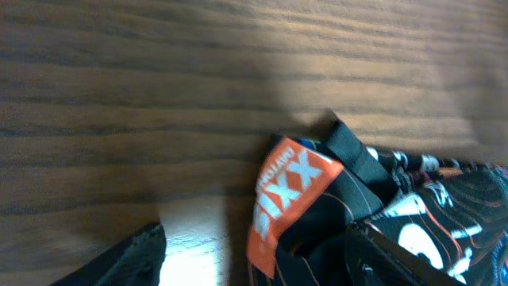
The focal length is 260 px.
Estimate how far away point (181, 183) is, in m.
0.101
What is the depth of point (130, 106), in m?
0.091
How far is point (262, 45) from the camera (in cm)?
11.2
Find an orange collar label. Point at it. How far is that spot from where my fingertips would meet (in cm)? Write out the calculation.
Where the fingertips would meet: pixel (253, 234), depth ≈ 9.5 cm
Orange collar label: pixel (298, 173), depth ≈ 9.9 cm
Forward = object depth - fingertip depth = 9.9 - 9.5 = 0.4 cm
Right of the fingertips ≈ 1.8 cm
Down from the fingertips ≈ -2.2 cm
Total distance = √(forward² + right² + down²) = √(0.4² + 1.8² + (-2.2)²) = 2.9 cm
